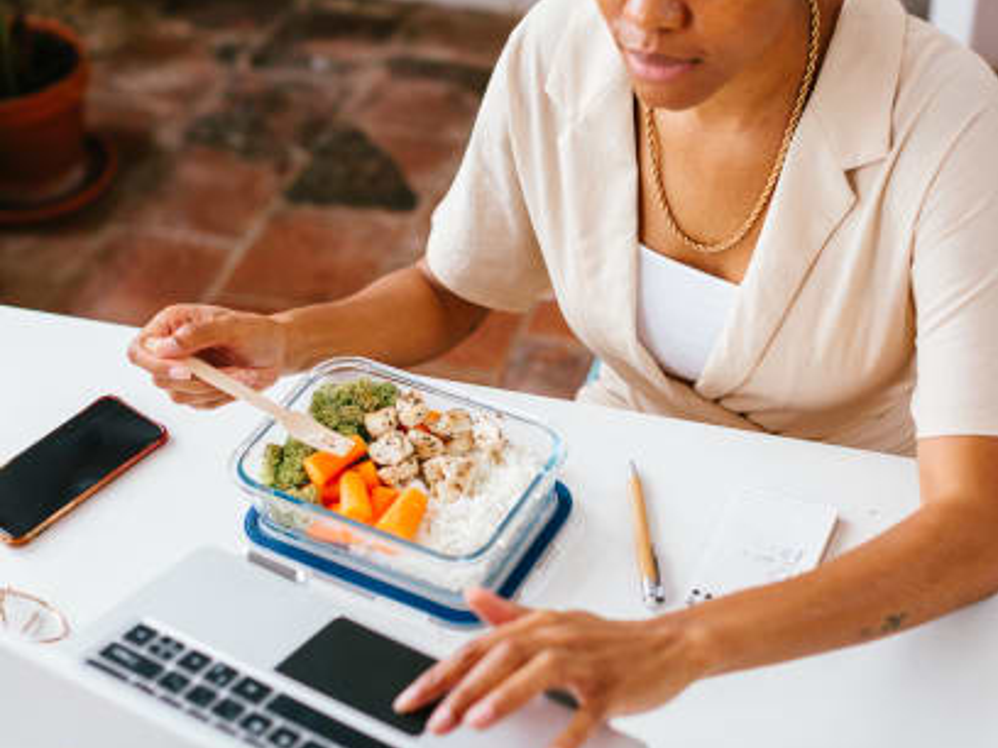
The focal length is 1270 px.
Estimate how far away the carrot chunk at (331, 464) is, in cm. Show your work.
Opposite edges: (309, 479), (361, 439)
True size across the view ≈ 5.9 cm
Apparent size = √((361 - 309)² + (479 - 439)²) = 66 px
Distance = focal length · true size / apparent size = 1270 · 5.9 / 66 = 113.5 cm
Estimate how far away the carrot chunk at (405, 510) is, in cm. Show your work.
Opposite edges: (415, 487), (394, 536)
True size across the view ≈ 4.6 cm
Apparent size = √((415 - 394)² + (536 - 487)²) = 53 px
Distance = focal length · true size / apparent size = 1270 · 4.6 / 53 = 110.2 cm
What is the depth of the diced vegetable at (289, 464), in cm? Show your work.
Opposite edges: (286, 438), (286, 491)
True size across the view ≈ 4.8 cm
Apparent size = 491 - 438 = 53 px
Distance = focal length · true size / apparent size = 1270 · 4.8 / 53 = 115.0 cm
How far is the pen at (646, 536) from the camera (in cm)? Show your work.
Opposite edges: (629, 464), (657, 607)
True size across the view ≈ 13.3 cm
Apparent size = √((657 - 629)² + (607 - 464)²) = 146 px
Distance = focal length · true size / apparent size = 1270 · 13.3 / 146 = 115.7 cm
